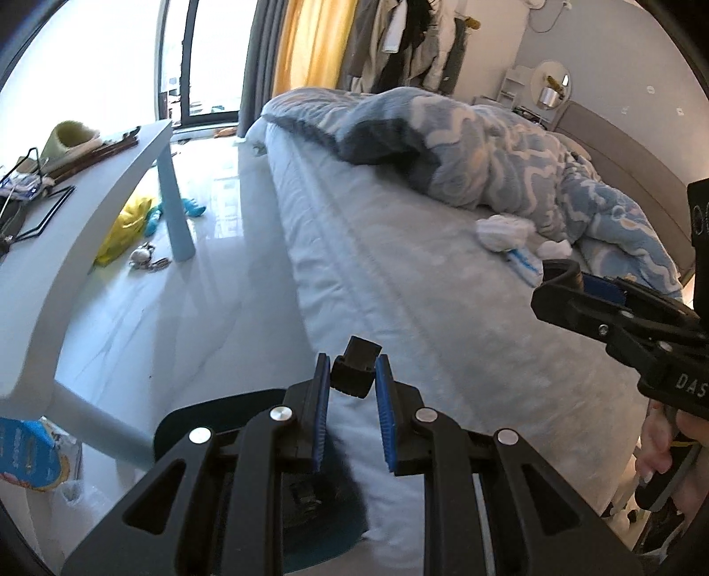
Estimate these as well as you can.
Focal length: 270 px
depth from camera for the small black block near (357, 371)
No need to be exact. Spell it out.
twelve centimetres
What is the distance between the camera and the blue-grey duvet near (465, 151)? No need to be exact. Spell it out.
twenty-nine centimetres
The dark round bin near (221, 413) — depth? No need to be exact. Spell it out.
twenty-eight centimetres
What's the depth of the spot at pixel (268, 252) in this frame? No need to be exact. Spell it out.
eighty-six centimetres
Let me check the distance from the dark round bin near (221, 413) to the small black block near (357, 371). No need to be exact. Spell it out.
twenty-six centimetres
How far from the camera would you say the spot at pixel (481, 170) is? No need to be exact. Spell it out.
thirty-two centimetres
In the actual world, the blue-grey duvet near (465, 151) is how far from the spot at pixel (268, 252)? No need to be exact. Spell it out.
seventy-one centimetres
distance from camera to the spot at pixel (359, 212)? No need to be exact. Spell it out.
thirty-two centimetres
